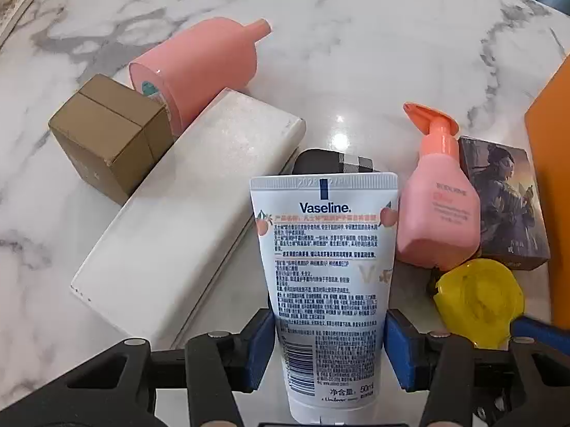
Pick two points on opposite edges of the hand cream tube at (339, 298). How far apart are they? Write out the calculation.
Physical size ≈ 4.4 cm
Opposite edges: (269, 302), (389, 296)
Size in the image = √((389 − 269)² + (302 − 296)²) = 120 px
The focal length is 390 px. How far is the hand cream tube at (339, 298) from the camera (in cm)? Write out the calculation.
Depth = focal length × physical size / size in the image = 390 × 4.4 / 120 = 14.3 cm
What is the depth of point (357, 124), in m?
0.265
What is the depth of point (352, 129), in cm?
26.2
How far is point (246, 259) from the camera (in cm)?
20.8
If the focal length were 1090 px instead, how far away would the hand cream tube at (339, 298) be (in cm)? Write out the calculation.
Depth = focal length × physical size / size in the image = 1090 × 4.4 / 120 = 40.0 cm
